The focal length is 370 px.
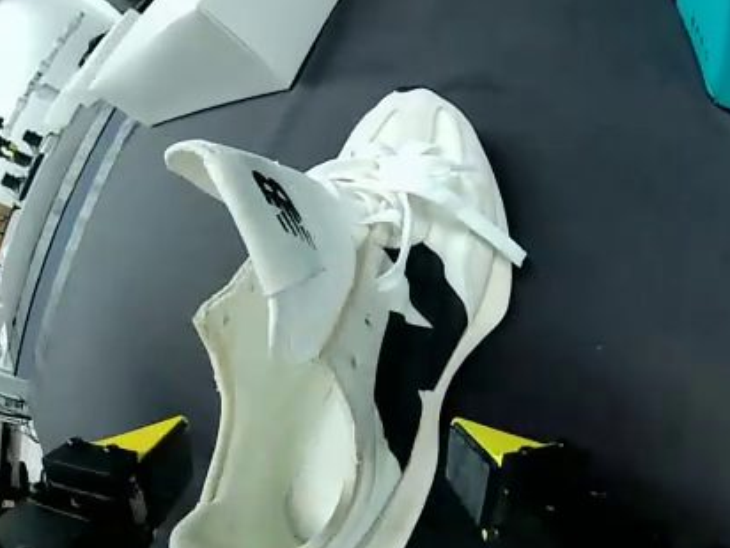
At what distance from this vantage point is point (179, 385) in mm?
301

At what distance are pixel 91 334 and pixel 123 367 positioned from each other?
0.459 ft

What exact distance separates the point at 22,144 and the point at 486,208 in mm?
4070

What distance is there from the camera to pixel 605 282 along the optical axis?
0.566ft

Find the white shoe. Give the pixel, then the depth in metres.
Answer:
[330, 369], 0.108 metres

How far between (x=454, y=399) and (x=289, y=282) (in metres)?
0.141

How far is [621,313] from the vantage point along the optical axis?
164mm

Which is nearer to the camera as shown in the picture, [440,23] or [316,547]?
[316,547]

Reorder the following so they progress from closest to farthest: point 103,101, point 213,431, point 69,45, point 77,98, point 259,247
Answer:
point 259,247 < point 213,431 < point 103,101 < point 77,98 < point 69,45

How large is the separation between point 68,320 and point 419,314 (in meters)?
0.656

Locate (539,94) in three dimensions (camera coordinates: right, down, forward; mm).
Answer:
(128, -127, 223)

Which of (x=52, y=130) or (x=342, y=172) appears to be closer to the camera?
(x=342, y=172)

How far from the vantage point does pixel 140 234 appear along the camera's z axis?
42.9 centimetres

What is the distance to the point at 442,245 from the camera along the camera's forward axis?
0.545 feet

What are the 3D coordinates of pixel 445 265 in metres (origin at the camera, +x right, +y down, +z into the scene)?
(0.037, -0.004, 0.169)

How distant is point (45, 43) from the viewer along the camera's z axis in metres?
2.336

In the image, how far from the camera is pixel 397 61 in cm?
29.8

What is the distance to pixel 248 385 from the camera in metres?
0.151
